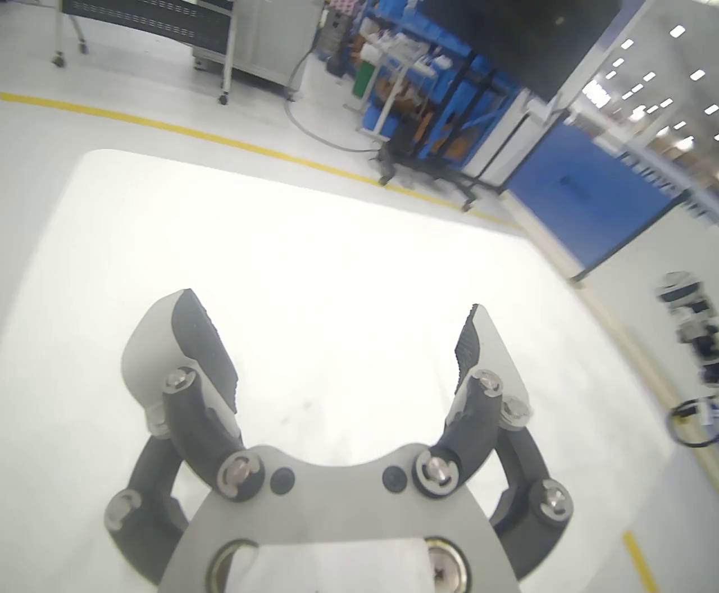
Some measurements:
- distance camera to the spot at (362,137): 299.5 cm
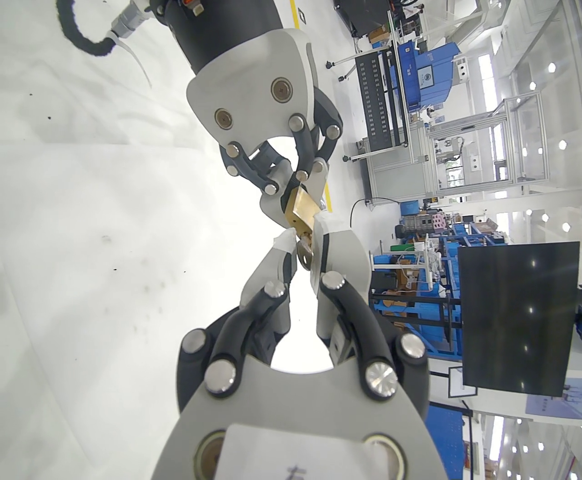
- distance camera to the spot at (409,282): 299.5 cm
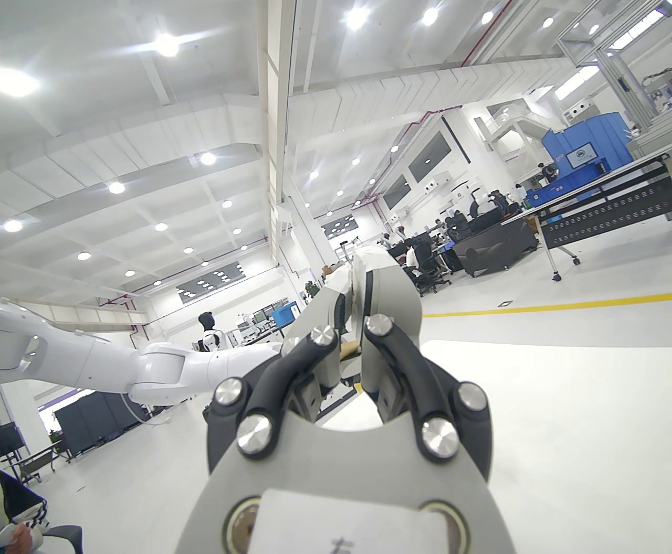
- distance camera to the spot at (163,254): 542.8 cm
